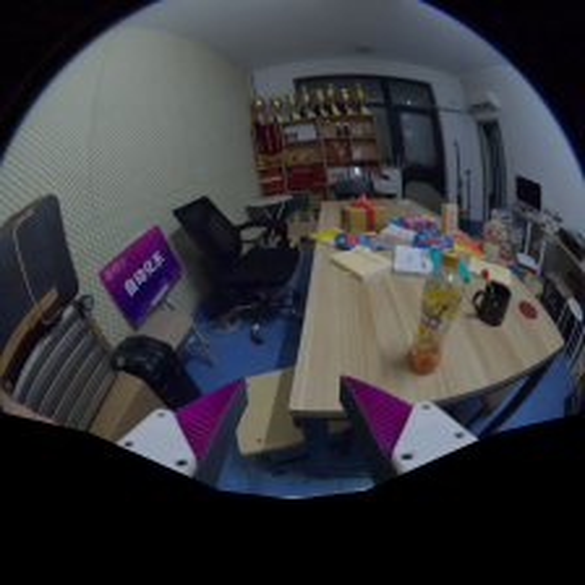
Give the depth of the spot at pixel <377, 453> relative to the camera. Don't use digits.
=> Eighty millimetres
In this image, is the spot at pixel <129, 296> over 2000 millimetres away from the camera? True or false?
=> False
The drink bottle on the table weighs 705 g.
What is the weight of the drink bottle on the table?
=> 705 g
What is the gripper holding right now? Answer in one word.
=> Nothing
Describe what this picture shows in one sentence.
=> A gripper's view of a cluttered office with a long wooden table holding a drink bottle, a mug and papers, a black office chair, a purple sign, and shelves topped with gold trophies at the back.
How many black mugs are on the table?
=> There is one black mug on the table.
